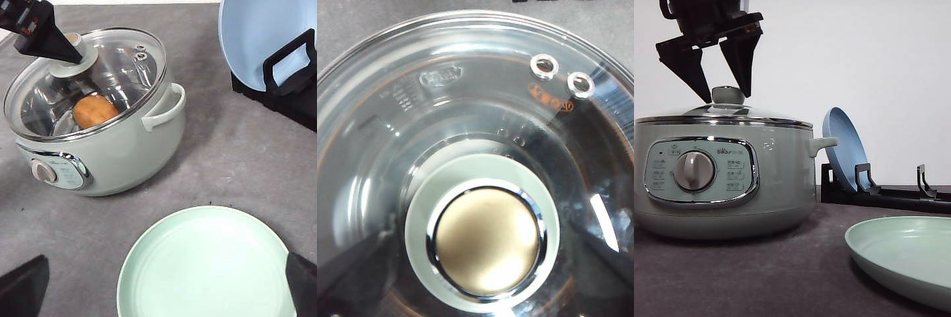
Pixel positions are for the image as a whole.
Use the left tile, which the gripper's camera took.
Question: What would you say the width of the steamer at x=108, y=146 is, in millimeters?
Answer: approx. 222 mm

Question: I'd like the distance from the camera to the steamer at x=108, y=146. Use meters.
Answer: approx. 0.426 m

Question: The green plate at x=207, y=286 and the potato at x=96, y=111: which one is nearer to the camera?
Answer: the green plate

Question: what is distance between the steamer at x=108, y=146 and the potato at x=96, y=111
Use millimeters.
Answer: approx. 98 mm

